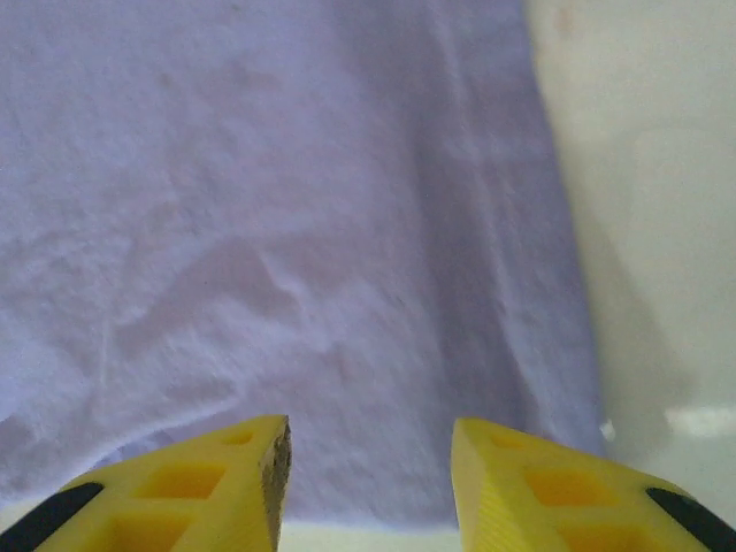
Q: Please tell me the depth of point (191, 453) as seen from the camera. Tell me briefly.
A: Looking through the camera, point (191, 453) is about 7.3 cm away.
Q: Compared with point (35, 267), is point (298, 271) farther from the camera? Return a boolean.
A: false
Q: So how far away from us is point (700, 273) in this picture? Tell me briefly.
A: The depth at point (700, 273) is 11.6 cm.
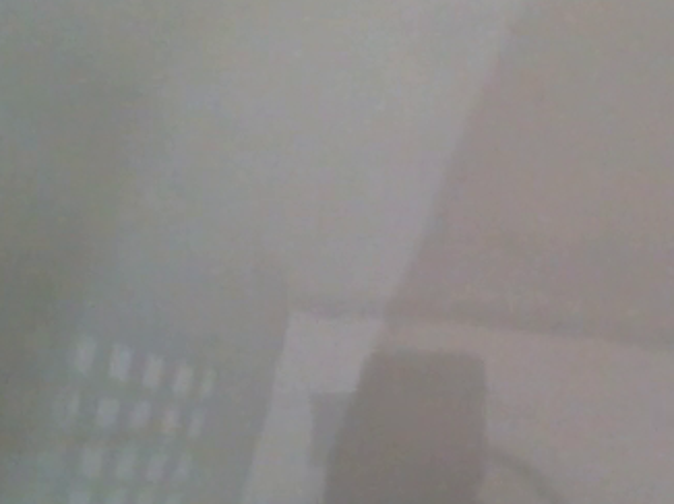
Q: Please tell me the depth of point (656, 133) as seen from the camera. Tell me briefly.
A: Looking through the camera, point (656, 133) is about 13.8 cm away.
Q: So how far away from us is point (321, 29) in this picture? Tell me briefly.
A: The depth at point (321, 29) is 14.5 cm.
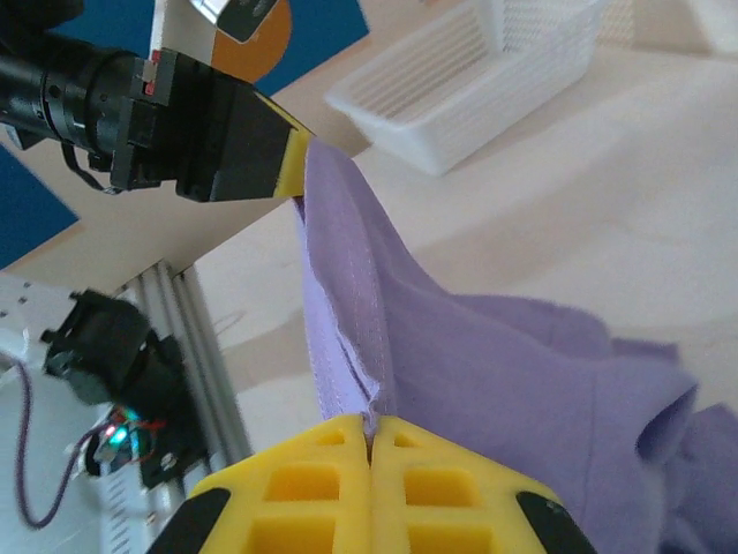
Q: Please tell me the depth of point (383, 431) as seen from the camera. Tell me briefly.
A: Looking through the camera, point (383, 431) is about 8.3 cm away.
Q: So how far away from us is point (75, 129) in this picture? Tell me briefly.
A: The depth at point (75, 129) is 23.0 cm.
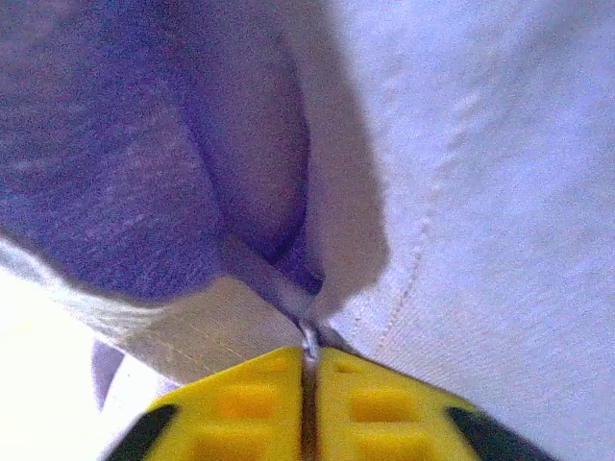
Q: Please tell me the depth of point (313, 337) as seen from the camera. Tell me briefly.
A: Looking through the camera, point (313, 337) is about 9.0 cm away.
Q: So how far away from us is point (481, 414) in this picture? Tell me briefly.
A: The depth at point (481, 414) is 6.5 cm.
